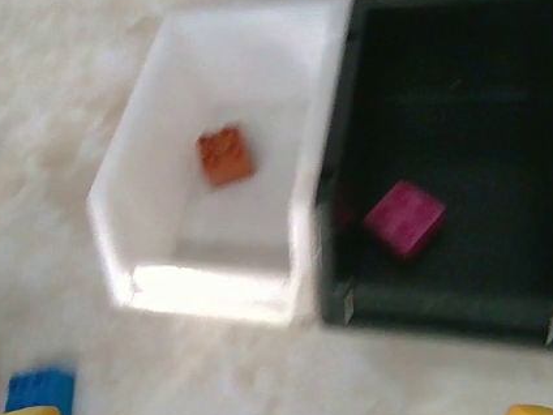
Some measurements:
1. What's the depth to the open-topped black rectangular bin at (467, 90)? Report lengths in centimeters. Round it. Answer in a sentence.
Seen from the camera, the open-topped black rectangular bin at (467, 90) lies at a depth of 32 centimeters.
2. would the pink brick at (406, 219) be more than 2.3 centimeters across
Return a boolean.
True
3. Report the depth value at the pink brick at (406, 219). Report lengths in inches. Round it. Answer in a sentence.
From where the picture was taken, the pink brick at (406, 219) is about 11 inches away.
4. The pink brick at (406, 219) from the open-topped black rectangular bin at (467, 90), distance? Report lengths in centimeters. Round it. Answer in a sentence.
The estimated distance from the open-topped black rectangular bin at (467, 90) to the pink brick at (406, 219) is 11 centimeters.
